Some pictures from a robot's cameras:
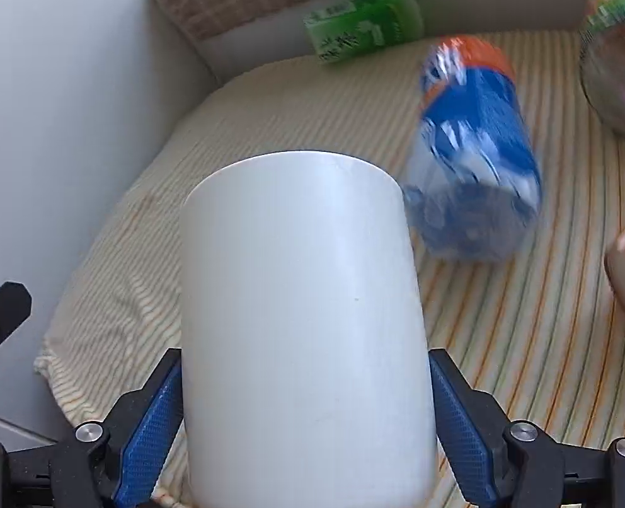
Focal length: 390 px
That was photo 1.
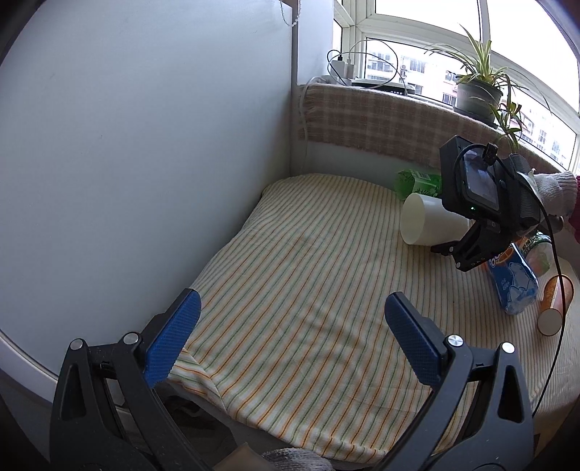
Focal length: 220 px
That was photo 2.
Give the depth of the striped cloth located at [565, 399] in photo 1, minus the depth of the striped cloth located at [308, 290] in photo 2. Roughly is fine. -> -0.11 m
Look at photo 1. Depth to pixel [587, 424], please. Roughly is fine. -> approx. 0.12 m
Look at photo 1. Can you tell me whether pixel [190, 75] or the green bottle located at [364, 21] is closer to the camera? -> the green bottle located at [364, 21]
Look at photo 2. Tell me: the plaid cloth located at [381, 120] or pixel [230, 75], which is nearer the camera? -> pixel [230, 75]
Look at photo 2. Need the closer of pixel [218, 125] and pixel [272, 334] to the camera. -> pixel [272, 334]
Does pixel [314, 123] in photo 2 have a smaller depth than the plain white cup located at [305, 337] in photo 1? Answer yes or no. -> no
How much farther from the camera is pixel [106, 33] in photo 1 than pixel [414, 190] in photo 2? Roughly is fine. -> 0.06 m
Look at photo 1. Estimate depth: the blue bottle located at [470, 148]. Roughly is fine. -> approx. 0.14 m
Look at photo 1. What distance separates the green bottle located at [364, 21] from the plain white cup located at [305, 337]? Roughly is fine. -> approx. 0.35 m
